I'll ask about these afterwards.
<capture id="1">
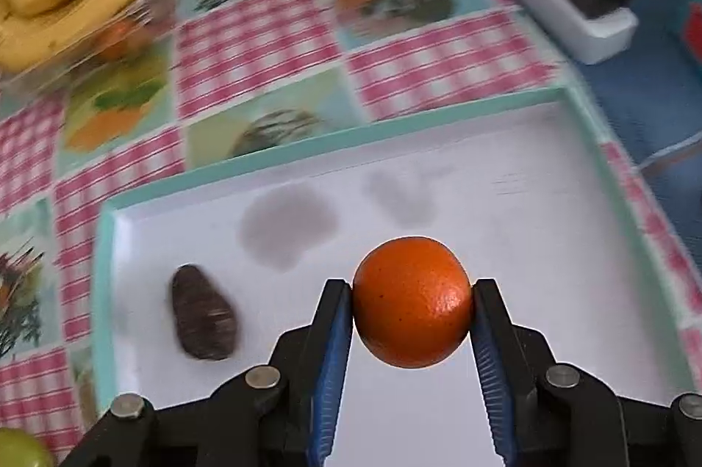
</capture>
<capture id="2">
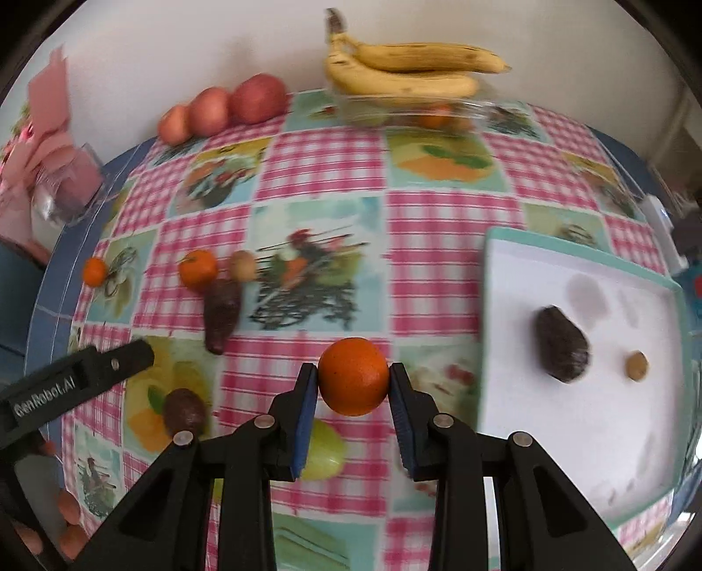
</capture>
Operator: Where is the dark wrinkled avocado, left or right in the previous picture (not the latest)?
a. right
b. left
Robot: b. left
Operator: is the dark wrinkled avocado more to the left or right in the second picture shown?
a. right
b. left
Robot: a. right
